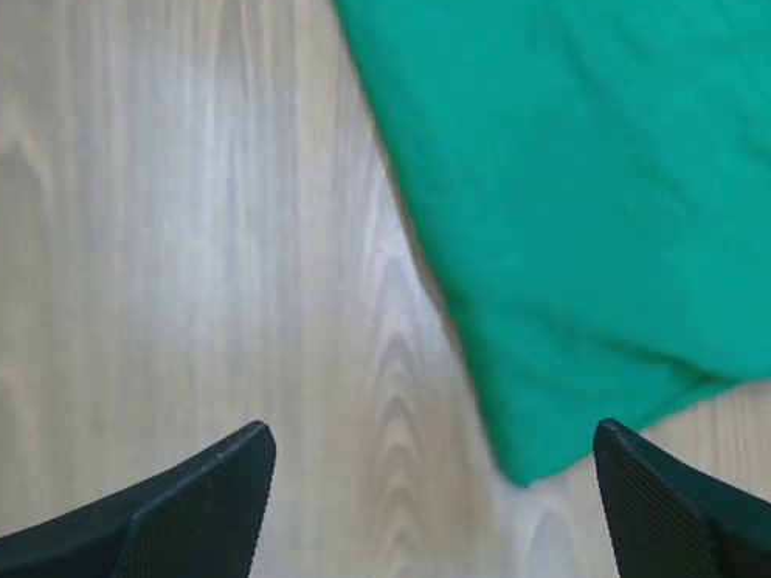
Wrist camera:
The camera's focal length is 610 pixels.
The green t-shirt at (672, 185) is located 20.5 centimeters from the end effector's fingertips.
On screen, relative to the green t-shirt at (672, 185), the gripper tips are lower.
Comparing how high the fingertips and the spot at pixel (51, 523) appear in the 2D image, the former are higher.
